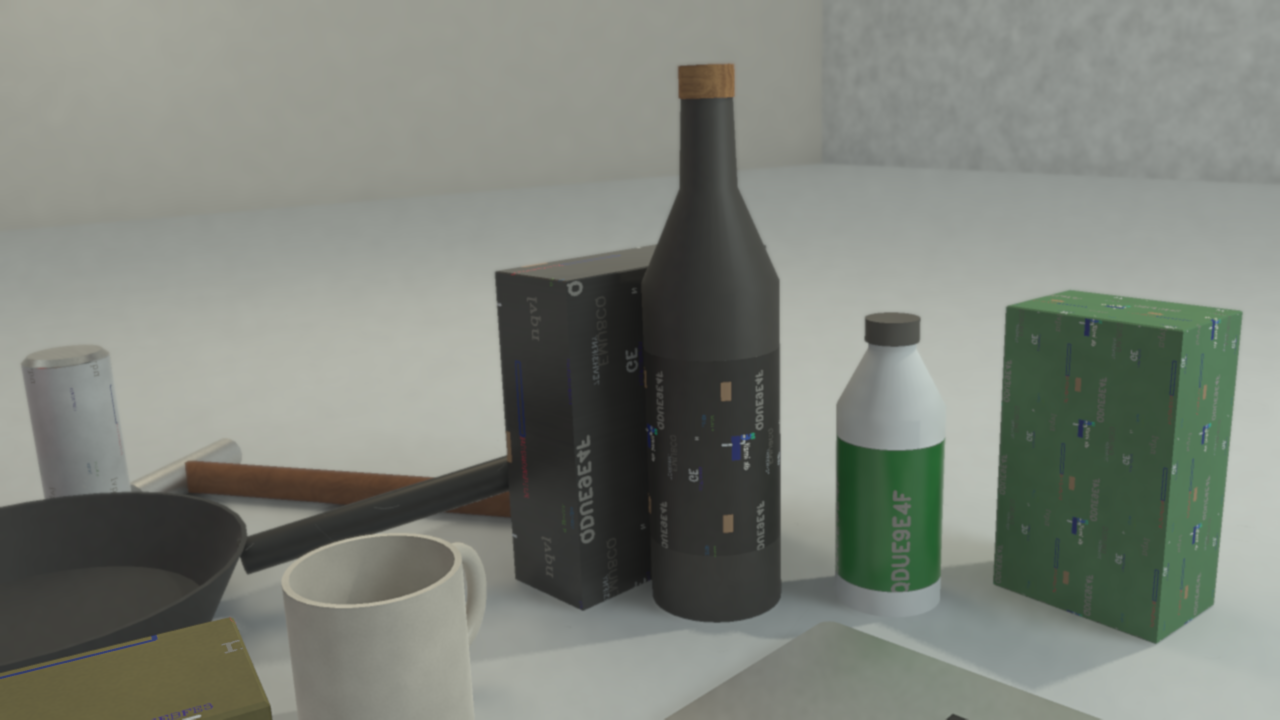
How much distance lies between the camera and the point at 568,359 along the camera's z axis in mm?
583

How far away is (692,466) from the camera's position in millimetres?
580

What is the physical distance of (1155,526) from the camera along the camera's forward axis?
0.55m

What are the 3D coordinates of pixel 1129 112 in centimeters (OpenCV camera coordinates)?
(145.5, -73.6, 320.2)

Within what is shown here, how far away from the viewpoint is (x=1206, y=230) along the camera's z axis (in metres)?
2.06

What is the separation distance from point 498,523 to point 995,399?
506 millimetres

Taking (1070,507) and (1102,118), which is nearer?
(1070,507)

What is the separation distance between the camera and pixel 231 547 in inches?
25.30

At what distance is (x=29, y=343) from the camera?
1416mm

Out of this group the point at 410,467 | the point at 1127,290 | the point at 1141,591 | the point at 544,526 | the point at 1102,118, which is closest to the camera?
the point at 1141,591

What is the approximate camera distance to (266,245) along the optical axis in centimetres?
235.8

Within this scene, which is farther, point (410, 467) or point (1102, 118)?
point (1102, 118)

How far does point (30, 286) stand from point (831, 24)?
3.16 meters

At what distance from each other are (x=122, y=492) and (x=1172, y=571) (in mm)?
635

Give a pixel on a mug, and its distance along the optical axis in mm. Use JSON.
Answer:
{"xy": [387, 638], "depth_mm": 449}

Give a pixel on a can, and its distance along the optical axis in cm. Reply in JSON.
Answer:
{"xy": [75, 421], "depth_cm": 70.6}

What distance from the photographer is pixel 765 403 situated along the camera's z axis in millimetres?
581

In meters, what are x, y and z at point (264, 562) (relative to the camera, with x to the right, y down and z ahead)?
(-0.217, 0.117, 0.623)

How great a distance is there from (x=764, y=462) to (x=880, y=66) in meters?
3.71
